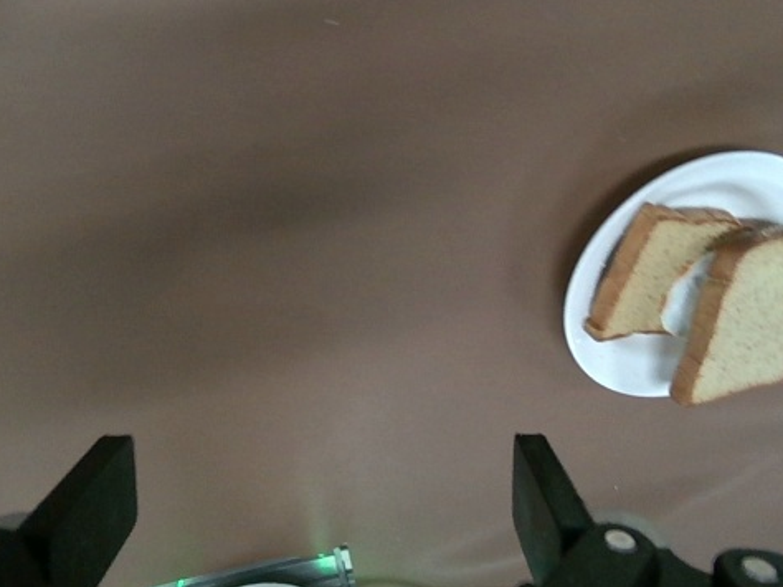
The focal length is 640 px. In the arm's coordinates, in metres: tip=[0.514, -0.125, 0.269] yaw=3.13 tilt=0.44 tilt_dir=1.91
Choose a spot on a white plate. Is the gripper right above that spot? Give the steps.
White plate: pixel (764, 186)
Going straight down, the gripper lands at: (278, 100)
Gap right in the image ≈ 0.346 m
Gap up in the image ≈ -0.082 m
Image right, in the arm's axes = (cos(yaw), sin(yaw)) = (cos(3.13), sin(3.13)) = (-1.000, 0.012)
Image up, in the arm's axes = (-sin(yaw), cos(yaw)) = (-0.012, -1.000)
Move = gap right * image right + gap up * image up = 0.346 * (-1.000, 0.012) + (-0.082) * (-0.012, -1.000) = (-0.345, 0.086) m
New position = tip + move = (0.514, -0.125) + (-0.345, 0.086) = (0.169, -0.039) m
Length of the move = sqrt((-0.345)^2 + 0.086^2) = 0.356 m
Lined up (within 0.02 m)? 0.356 >= 0.02, so no
